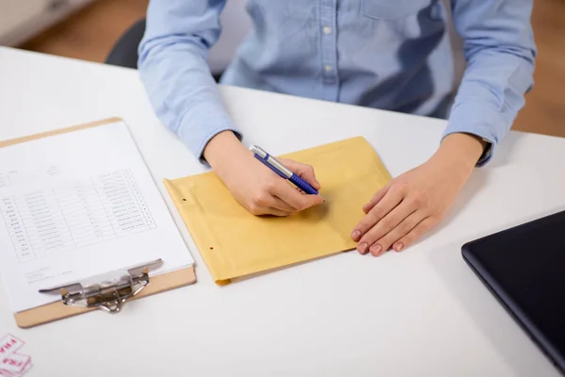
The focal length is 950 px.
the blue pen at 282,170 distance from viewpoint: 1.21 m
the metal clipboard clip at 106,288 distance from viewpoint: 1.13 m
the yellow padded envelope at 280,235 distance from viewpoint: 1.20 m
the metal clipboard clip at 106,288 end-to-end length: 0.15 m
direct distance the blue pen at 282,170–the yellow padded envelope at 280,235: 0.08 m
